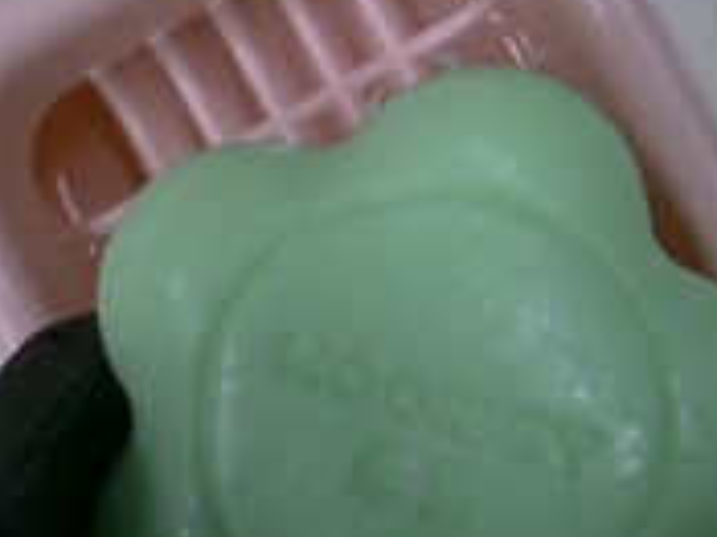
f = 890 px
Input: Report the point-to-point distance between the green flower-shaped soap at [440, 432] and the pink slatted soap dish at [88, 75]. (in inches)
Output: I get 2.6in.
Input: Report the point-to-point distance between the spot at pixel [489, 202] and the spot at pixel [100, 207]. (in inches)
Output: I get 2.5in.
Input: Report the point-to-point distance between the spot at pixel [161, 416] and the spot at pixel [714, 534]. (in inches)
Output: I get 1.8in.
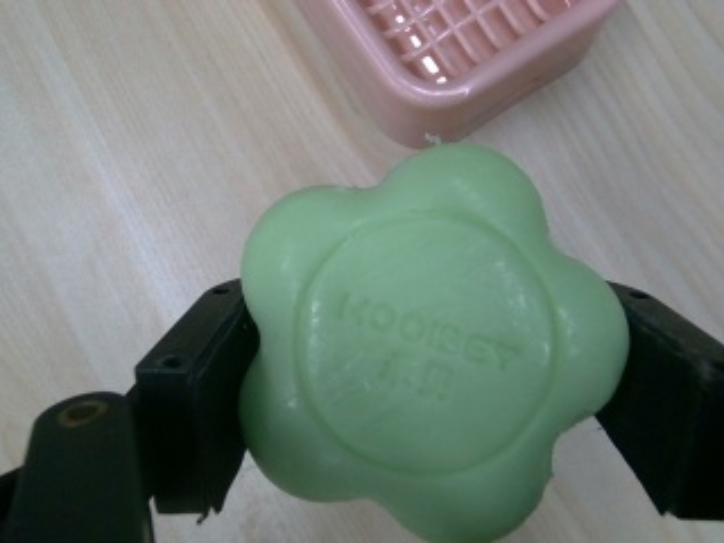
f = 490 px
Input: Report the point-to-point distance between the dish at [460, 44] and the spot at pixel [684, 428]. (in inches)
Output: I get 5.0in.
Input: Report the point-to-point distance between the soap at [426, 363] and the spot at pixel [247, 435]. (in inches)
Output: I get 1.2in.
Input: Report the point-to-point distance between the spot at pixel [304, 44] and the spot at pixel [322, 401]. (in inches)
Output: I get 5.7in.
